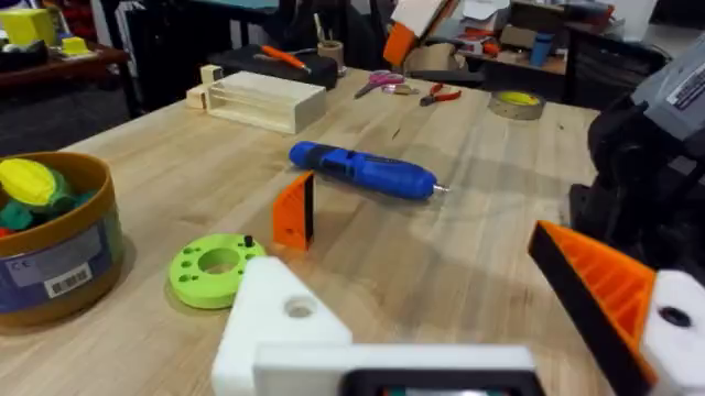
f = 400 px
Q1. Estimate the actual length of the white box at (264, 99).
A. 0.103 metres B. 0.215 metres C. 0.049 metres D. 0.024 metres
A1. B

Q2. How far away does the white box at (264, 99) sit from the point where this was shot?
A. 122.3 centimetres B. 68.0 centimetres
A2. B

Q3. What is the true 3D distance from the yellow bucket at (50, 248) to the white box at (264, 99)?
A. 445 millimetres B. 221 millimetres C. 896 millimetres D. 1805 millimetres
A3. A

